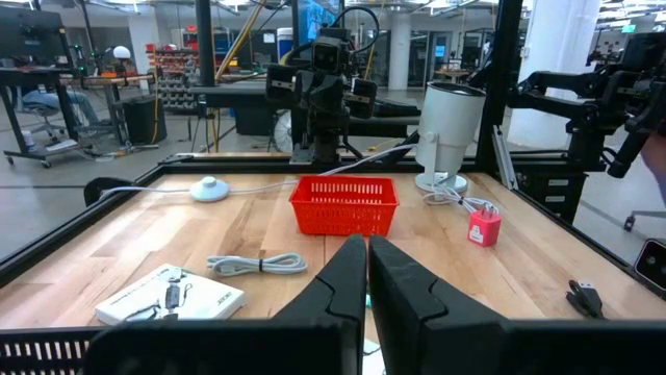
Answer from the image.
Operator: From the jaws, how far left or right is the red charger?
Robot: Probably 200 mm right.
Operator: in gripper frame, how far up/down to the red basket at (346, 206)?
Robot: Move the gripper 134 mm down.
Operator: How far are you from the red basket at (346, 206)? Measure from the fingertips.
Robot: Estimated at 381 mm.
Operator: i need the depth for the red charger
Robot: About 478 mm.
